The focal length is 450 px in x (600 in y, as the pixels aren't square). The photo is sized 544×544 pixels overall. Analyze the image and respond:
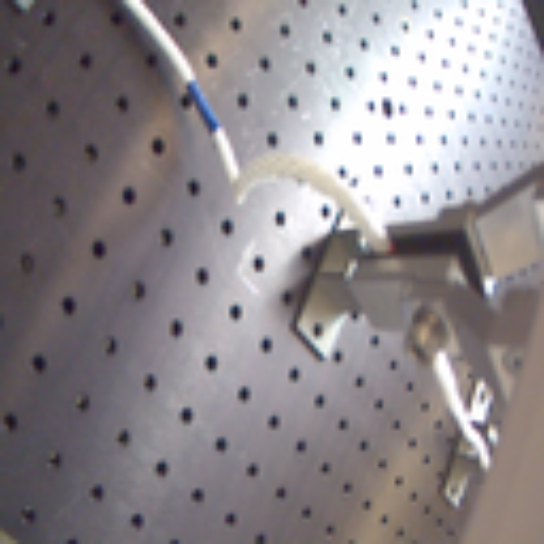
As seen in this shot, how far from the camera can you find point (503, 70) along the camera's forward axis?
42.9cm

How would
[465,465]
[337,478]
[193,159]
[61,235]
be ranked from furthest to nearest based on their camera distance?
[465,465], [337,478], [193,159], [61,235]

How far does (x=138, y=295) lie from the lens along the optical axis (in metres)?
0.221

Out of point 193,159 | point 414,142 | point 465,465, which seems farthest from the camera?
point 465,465

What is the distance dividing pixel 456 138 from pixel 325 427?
0.745 ft

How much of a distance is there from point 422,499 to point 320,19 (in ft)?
0.953

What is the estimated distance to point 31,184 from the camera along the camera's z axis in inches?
7.16

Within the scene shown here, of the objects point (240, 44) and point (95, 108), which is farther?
point (240, 44)

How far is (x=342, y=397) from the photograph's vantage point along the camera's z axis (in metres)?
0.288

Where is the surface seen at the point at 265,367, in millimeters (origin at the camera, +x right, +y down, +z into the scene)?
(-6, 40, 254)

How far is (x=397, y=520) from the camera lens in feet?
1.057

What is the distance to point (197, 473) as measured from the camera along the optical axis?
22.9cm

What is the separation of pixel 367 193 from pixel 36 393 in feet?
0.726

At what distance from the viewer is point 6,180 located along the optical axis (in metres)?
0.175

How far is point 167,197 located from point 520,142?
1.346 feet

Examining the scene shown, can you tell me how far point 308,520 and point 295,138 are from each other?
18.2 cm

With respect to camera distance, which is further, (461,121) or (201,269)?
(461,121)

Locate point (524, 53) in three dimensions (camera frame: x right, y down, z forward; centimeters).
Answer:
(30.6, -20.6, 46.7)

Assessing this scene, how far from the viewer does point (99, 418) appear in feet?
0.656

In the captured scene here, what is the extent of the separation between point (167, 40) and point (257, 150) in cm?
7.0

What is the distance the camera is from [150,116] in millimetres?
215

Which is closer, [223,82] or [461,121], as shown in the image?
[223,82]

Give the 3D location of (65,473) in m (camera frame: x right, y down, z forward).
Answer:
(-0.100, 0.071, 0.189)
